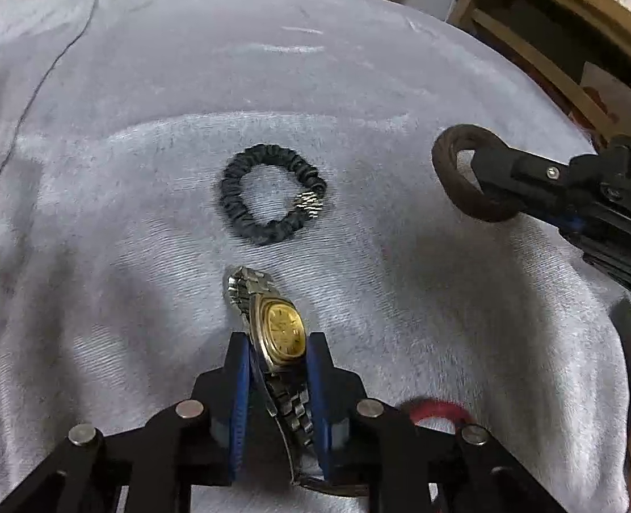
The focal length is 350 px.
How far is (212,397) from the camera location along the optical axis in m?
0.081

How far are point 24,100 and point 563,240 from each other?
420 millimetres

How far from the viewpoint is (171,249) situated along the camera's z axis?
14.2cm

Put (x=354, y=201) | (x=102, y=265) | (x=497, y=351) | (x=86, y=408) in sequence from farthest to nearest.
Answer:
1. (x=354, y=201)
2. (x=497, y=351)
3. (x=102, y=265)
4. (x=86, y=408)

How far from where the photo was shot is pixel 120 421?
3.88 inches

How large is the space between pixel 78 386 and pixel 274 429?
0.075 metres

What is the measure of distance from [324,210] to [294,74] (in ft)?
0.464

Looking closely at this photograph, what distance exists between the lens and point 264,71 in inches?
9.47

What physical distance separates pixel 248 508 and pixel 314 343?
0.207 ft

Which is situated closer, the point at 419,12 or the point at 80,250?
the point at 80,250

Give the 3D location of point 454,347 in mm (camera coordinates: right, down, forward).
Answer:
(64, 41, 147)

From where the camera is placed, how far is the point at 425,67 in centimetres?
32.5

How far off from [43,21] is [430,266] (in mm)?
493

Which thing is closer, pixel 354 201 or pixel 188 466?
pixel 188 466

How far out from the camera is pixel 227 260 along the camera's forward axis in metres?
0.145

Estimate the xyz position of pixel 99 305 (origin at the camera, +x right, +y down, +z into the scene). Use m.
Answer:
(-0.087, 0.020, 0.121)

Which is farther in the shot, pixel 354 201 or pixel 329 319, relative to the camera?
pixel 354 201

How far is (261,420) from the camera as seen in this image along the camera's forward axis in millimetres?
112

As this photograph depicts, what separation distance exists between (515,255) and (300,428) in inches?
6.37

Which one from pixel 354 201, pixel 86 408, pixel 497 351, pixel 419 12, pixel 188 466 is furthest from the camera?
pixel 419 12

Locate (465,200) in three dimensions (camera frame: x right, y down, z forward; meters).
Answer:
(0.061, -0.022, 0.132)

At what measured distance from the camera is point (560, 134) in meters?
0.352

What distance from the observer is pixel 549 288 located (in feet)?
0.596
